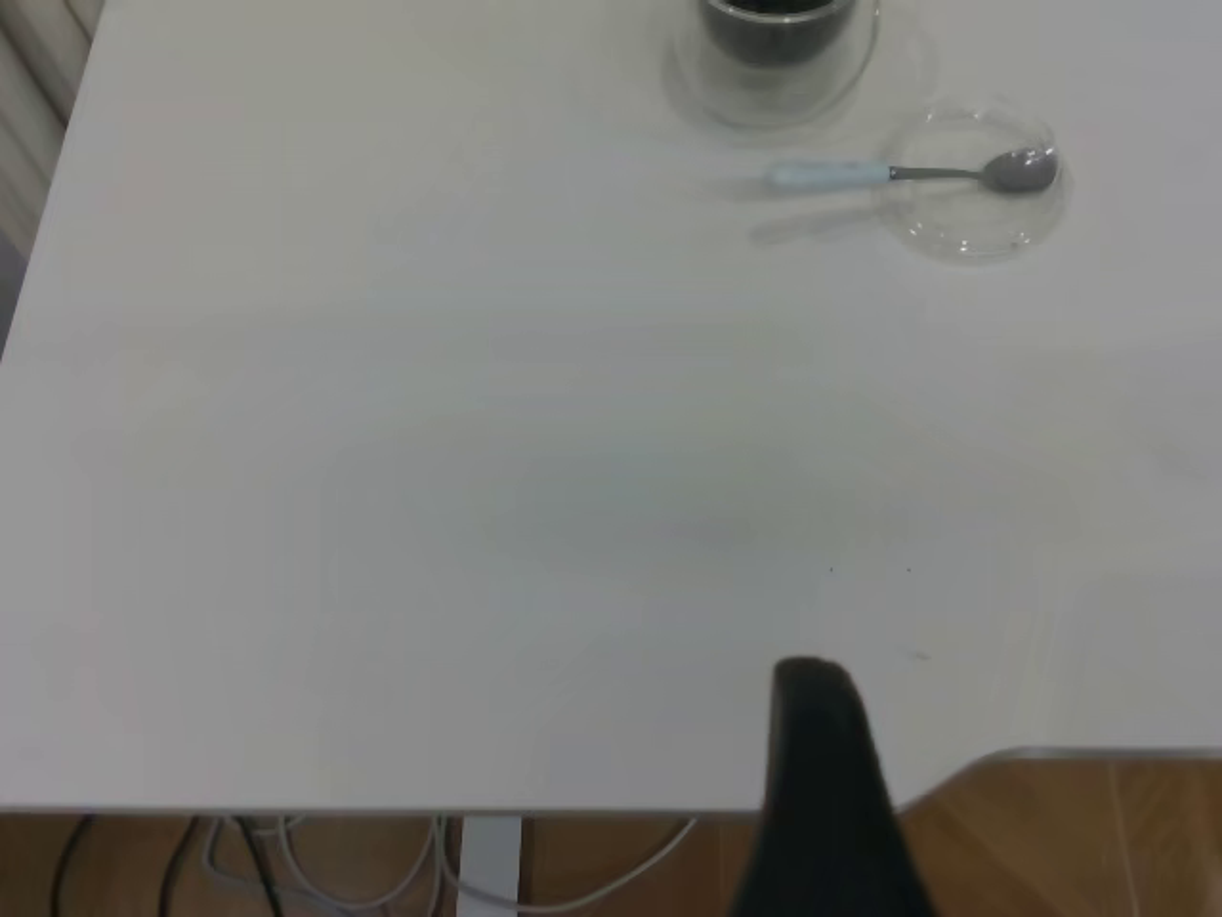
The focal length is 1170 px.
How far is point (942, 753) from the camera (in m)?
0.447
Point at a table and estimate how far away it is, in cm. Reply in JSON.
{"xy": [380, 478], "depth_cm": 51.0}
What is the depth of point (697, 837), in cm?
112.4
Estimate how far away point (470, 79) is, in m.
0.607
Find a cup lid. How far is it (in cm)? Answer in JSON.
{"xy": [974, 191], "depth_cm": 55.9}
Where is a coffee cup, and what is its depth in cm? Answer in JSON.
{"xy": [776, 41], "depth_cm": 53.6}
